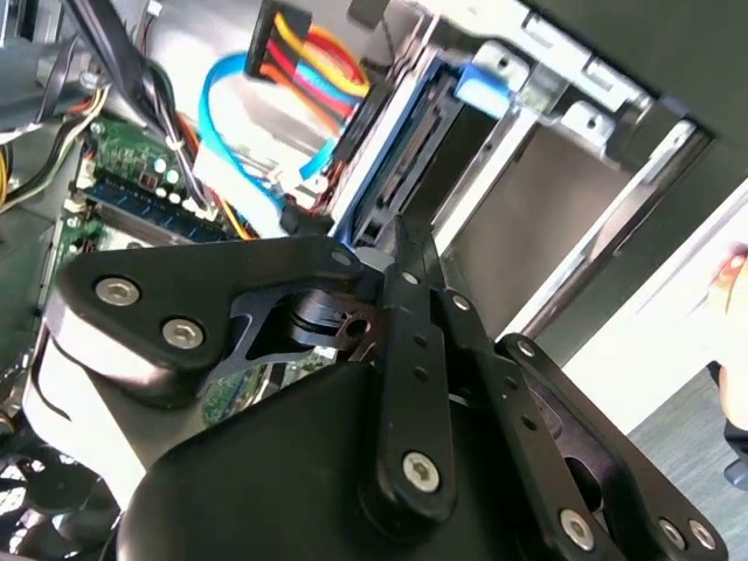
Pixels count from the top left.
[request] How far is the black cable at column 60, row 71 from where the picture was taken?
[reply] 21.1 cm.
